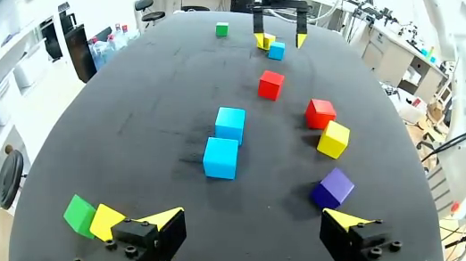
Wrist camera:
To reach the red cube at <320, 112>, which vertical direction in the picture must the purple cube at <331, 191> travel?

up

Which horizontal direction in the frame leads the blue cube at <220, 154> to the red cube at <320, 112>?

right

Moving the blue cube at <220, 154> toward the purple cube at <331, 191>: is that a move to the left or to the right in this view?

right

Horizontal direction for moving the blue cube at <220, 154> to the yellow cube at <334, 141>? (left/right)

right

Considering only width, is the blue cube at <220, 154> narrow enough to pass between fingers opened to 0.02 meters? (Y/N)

N

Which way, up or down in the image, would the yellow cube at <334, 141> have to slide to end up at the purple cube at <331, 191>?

down

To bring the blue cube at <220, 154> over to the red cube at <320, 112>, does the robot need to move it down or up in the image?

up

